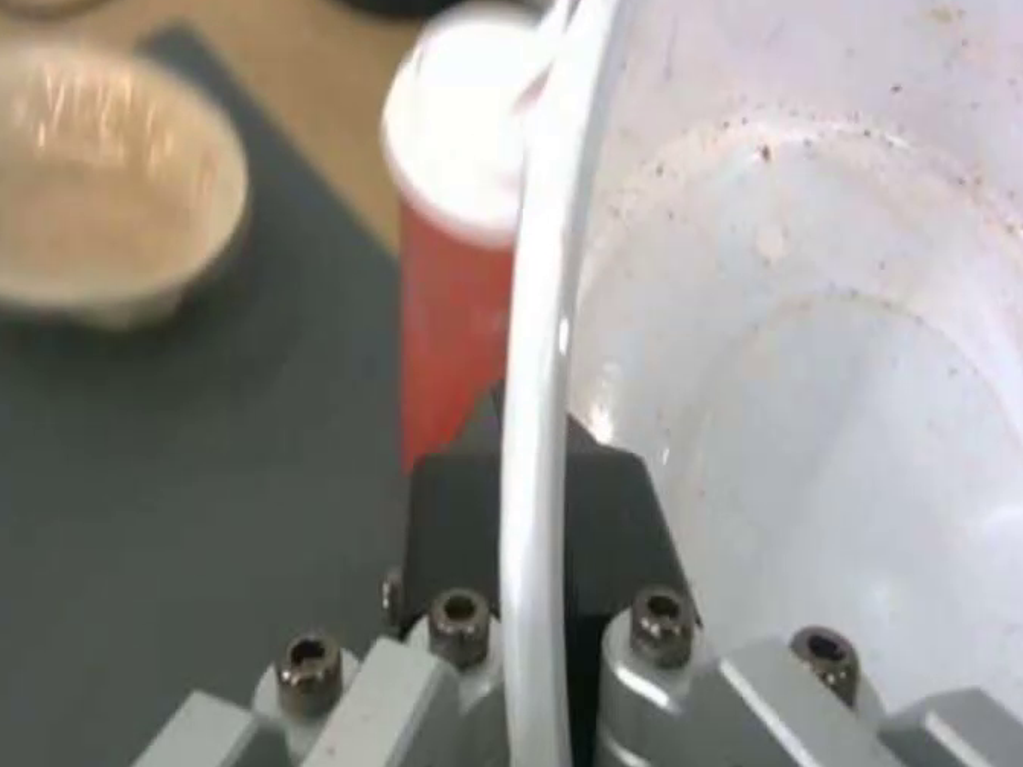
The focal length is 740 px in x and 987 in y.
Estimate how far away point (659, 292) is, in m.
0.173
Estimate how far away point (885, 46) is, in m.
0.170
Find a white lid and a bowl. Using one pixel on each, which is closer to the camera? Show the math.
White lid: pixel (458, 102), depth ≈ 28.1 cm
Bowl: pixel (55, 179), depth ≈ 45.8 cm
Compare the depths: 28.1 < 45.8
Closer to the camera: white lid
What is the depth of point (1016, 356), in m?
0.172
